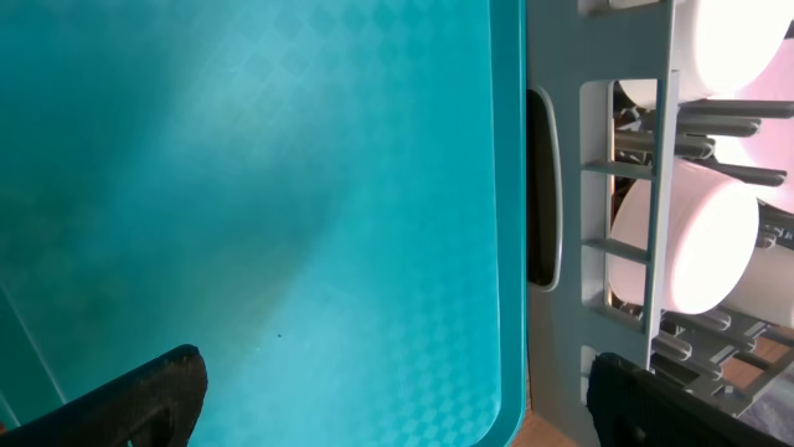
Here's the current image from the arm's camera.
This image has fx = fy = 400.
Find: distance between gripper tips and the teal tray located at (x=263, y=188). Straight-line range from the fingertips to the teal tray: 146 mm.
